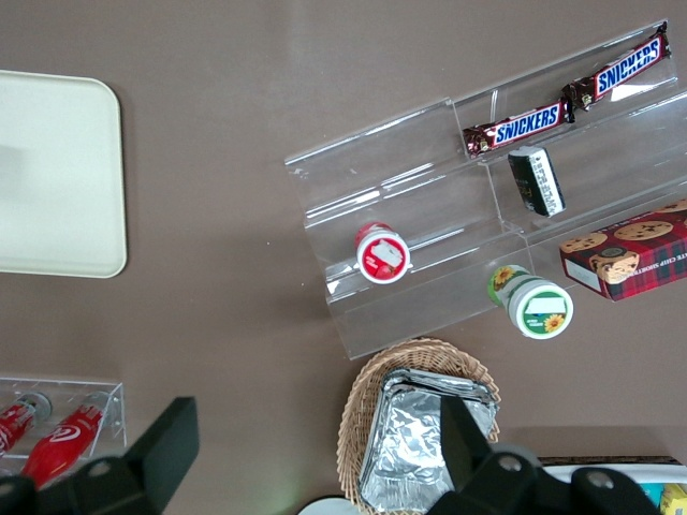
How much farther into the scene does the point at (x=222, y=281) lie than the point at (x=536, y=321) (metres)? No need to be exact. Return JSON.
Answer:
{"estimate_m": 0.22}
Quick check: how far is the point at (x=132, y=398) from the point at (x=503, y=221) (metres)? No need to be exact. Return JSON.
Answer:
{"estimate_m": 0.59}
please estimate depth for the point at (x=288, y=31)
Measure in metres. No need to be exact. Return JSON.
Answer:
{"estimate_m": 0.52}
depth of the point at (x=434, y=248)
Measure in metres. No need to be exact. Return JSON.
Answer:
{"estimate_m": 0.58}
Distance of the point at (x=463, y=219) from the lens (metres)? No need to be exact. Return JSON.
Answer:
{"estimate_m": 0.58}
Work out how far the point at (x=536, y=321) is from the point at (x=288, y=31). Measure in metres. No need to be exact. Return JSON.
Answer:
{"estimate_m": 0.43}
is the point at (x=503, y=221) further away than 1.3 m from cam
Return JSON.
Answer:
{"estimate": false}
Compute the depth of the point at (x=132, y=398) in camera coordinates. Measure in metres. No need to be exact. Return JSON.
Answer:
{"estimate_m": 0.63}
